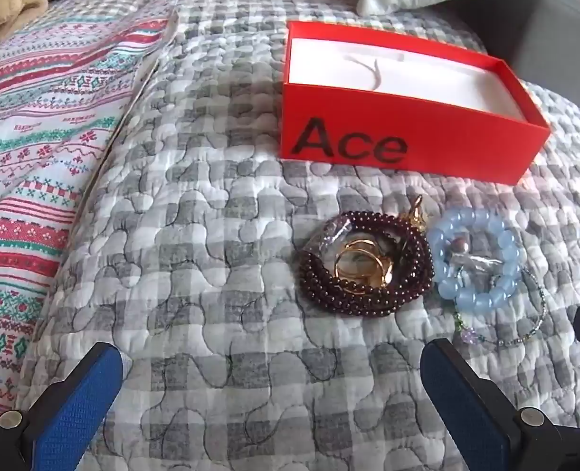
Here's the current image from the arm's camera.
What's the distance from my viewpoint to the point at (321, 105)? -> 18.7 centimeters
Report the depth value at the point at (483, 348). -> 15.7 centimeters
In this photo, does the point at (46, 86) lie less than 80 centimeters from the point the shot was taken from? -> yes
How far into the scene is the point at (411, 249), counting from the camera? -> 17.8 centimeters
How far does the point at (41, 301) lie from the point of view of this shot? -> 21.1 centimeters
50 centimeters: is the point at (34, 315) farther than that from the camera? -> no
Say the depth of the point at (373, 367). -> 15.0 centimeters
